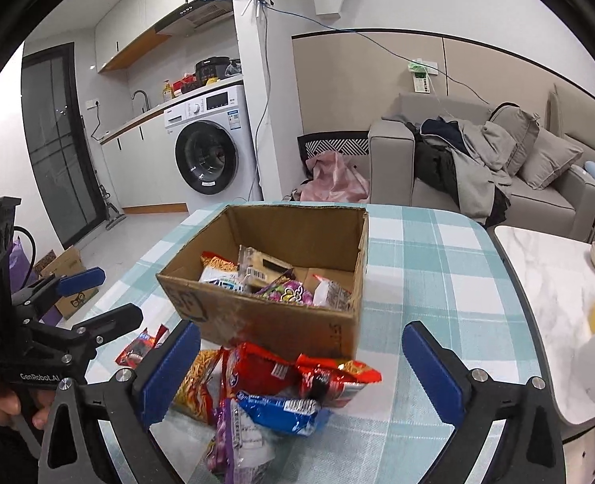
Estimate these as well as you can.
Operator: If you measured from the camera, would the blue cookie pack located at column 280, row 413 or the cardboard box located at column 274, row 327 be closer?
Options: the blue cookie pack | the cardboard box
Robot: the blue cookie pack
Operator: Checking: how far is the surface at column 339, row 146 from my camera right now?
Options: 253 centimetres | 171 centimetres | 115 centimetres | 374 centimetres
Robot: 171 centimetres
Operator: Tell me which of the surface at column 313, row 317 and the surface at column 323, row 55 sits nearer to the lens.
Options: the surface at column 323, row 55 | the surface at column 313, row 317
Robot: the surface at column 313, row 317
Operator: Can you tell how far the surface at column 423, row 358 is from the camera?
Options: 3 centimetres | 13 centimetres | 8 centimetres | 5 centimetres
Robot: 8 centimetres
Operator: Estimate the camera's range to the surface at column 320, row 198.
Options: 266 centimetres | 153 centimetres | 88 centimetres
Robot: 153 centimetres
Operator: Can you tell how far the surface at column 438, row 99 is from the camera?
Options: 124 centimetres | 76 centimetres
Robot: 124 centimetres
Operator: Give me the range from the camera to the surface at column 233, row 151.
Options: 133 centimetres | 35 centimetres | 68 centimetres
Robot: 133 centimetres
